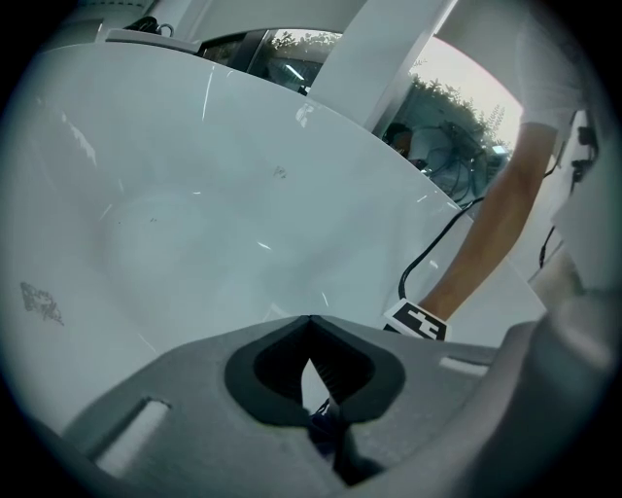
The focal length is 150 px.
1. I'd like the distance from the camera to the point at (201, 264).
approximately 35.9 cm
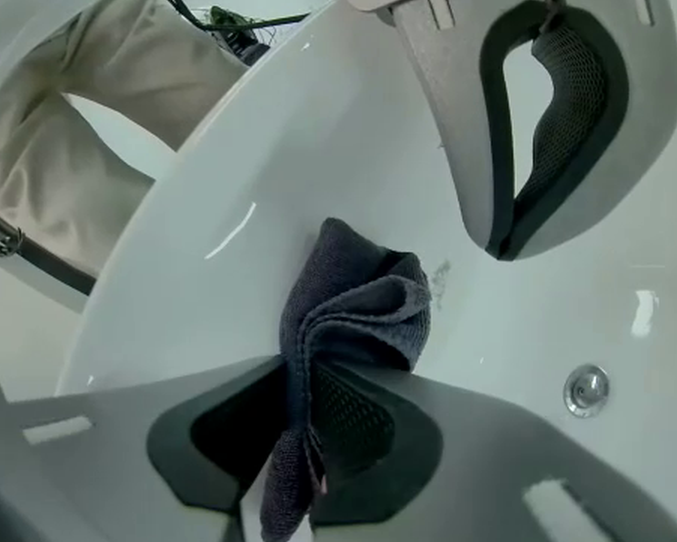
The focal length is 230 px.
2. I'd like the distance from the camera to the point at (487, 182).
approximately 6.9 cm
